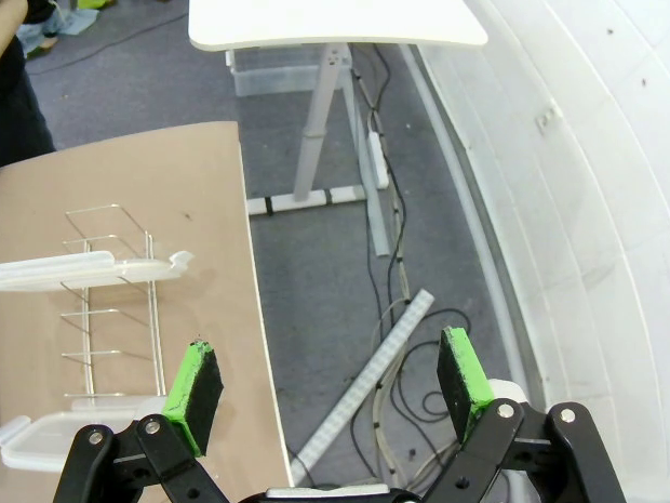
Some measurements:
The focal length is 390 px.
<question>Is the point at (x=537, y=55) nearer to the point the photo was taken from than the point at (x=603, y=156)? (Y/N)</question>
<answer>N</answer>
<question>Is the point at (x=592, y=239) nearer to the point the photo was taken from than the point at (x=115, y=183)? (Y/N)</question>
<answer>N</answer>
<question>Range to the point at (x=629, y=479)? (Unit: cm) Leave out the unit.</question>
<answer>80.5</answer>
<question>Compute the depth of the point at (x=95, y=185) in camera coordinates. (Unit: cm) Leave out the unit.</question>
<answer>47.9</answer>
